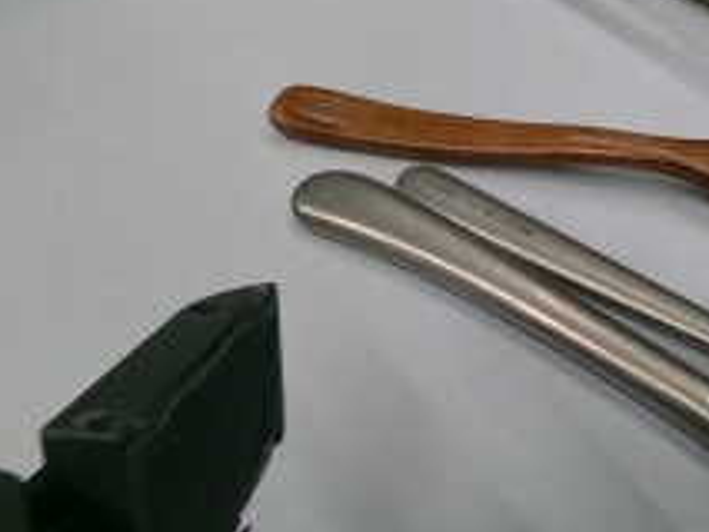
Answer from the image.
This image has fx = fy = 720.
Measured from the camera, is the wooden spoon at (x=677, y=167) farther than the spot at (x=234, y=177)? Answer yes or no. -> no
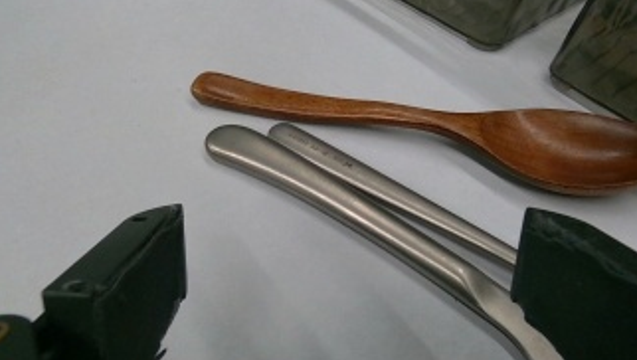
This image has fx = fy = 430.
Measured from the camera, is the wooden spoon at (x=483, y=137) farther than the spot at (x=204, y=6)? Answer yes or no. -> no
